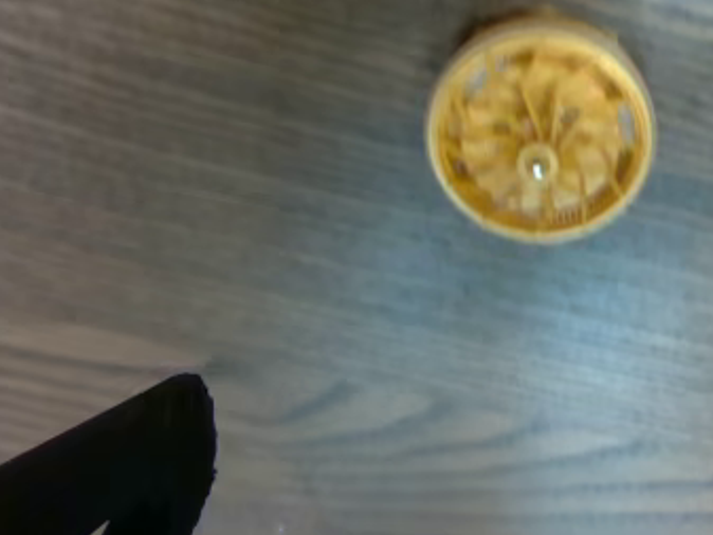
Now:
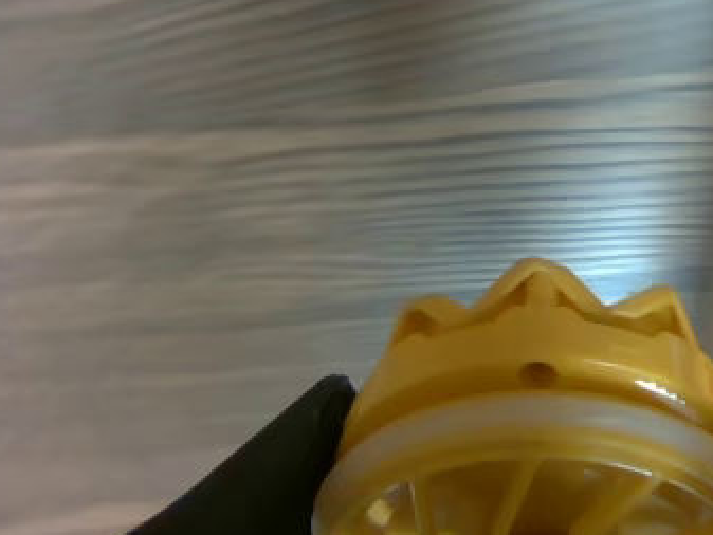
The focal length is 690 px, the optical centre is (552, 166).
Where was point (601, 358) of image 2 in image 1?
moved
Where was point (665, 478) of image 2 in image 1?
moved
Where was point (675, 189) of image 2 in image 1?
out of view
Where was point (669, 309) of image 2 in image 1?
moved
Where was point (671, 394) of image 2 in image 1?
moved
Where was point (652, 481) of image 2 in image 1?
moved
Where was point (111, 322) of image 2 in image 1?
[218, 71]
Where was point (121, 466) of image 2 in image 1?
[134, 280]
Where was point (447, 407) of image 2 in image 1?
moved
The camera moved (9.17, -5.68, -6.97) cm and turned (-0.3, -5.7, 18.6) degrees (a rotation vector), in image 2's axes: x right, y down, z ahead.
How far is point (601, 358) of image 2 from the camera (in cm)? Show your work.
In image 1: it moved, so can't triangulate
Estimated depth: about 7.4 cm
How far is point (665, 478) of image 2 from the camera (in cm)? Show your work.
In image 1: it moved, so can't triangulate
Estimated depth: about 7.0 cm
